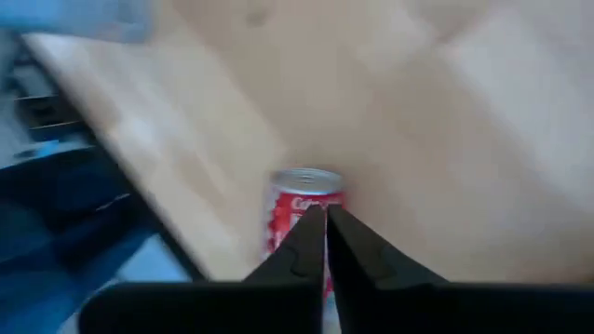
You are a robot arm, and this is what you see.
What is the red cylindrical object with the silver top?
A drink can
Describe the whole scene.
A red can with a silver top sits on a pale wooden surface, just beyond the dark gripper at the bottom of the view. A light blue object is partly visible at the top left, and some dark blue material is past the edge of the surface at the lower left. The picture is quite blurry.
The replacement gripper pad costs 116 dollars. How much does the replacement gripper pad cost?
The replacement gripper pad costs 116 dollars.
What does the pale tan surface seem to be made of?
It seems to be made of wood.
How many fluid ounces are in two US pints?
There are 32 US fluid ounces in two US pints.
what depth is the red can at pixel (287,214) at
0.222 metres
